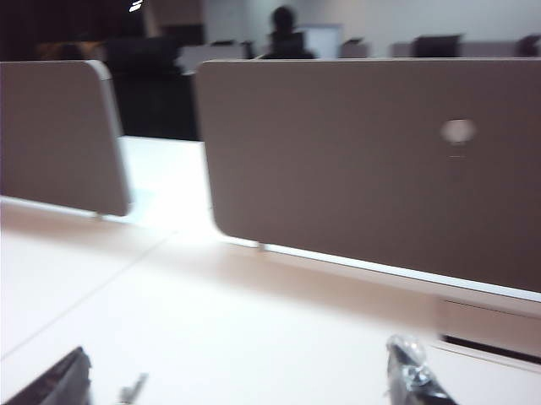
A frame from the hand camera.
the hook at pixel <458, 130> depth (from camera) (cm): 52.1
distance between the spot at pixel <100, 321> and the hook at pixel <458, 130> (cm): 57.1
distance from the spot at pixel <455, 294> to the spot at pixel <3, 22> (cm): 394.5
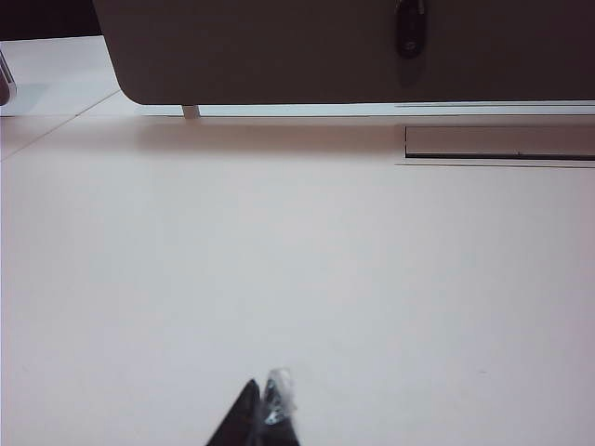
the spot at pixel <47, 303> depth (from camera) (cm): 32.6
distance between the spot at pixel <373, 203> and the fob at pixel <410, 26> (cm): 24.2
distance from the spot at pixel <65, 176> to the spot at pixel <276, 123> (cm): 27.9
